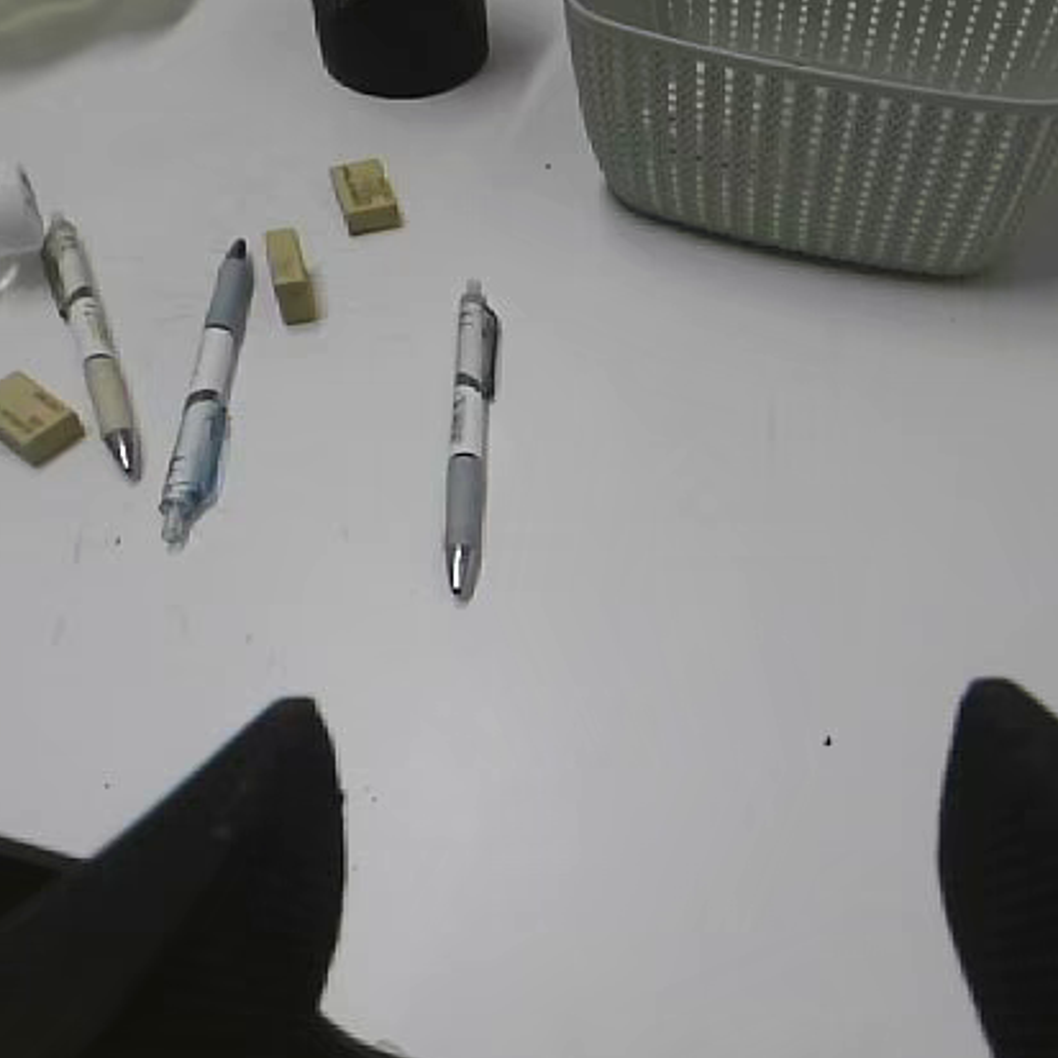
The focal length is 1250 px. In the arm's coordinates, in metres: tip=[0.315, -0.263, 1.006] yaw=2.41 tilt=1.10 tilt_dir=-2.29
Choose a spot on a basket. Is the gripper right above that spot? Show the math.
Basket: pixel (841, 103)
Going straight down, the gripper lands: below the image
Error right in the image ≈ 0.071 m
Error up in the image ≈ 0.328 m
Image right, in the arm's axes = (cos(yaw), sin(yaw)) = (cos(2.41), sin(2.41)) = (-0.744, 0.668)
Image up, in the arm's axes = (-sin(yaw), cos(yaw)) = (-0.668, -0.744)
Move = error right × image right + error up × image up = 0.071 × (-0.744, 0.668) + 0.328 × (-0.668, -0.744) = (-0.272, -0.197) m
New position = tip + move = (0.315, -0.263) + (-0.272, -0.197) = (0.043, -0.460) m
Length of the move = √((-0.272)² + (-0.197)²) = 0.336 m
Lined up (within 0.02 m)? 0.336 ≥ 0.02, so no
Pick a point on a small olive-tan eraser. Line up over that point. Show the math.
Small olive-tan eraser: pixel (16, 408)
Going straight down, the gripper lands: below the image
Error right in the image ≈ -0.214 m
Error up in the image ≈ 0.249 m
Image right, in the arm's axes = (cos(yaw), sin(yaw)) = (cos(2.41), sin(2.41)) = (-0.744, 0.668)
Image up, in the arm's axes = (-sin(yaw), cos(yaw)) = (-0.668, -0.744)
Move = error right × image right + error up × image up = -0.214 × (-0.744, 0.668) + 0.249 × (-0.668, -0.744) = (-0.007, -0.328) m
New position = tip + move = (0.315, -0.263) + (-0.007, -0.328) = (0.308, -0.591) m
Length of the move = √((-0.007)² + (-0.328)²) = 0.328 m
Lined up before the move (within 0.02 m)? 0.328 ≥ 0.02, so no
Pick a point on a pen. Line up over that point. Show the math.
Pen: pixel (198, 454)
Going straight down, the gripper lands: below the image
Error right in the image ≈ -0.152 m
Error up in the image ≈ 0.234 m
Image right, in the arm's axes = (cos(yaw), sin(yaw)) = (cos(2.41), sin(2.41)) = (-0.744, 0.668)
Image up, in the arm's axes = (-sin(yaw), cos(yaw)) = (-0.668, -0.744)
Move = error right × image right + error up × image up = -0.152 × (-0.744, 0.668) + 0.234 × (-0.668, -0.744) = (-0.043, -0.276) m
New position = tip + move = (0.315, -0.263) + (-0.043, -0.276) = (0.272, -0.539) m
Length of the move = √((-0.043)² + (-0.276)²) = 0.279 m
Lined up before the move (within 0.02 m)? 0.279 ≥ 0.02, so no
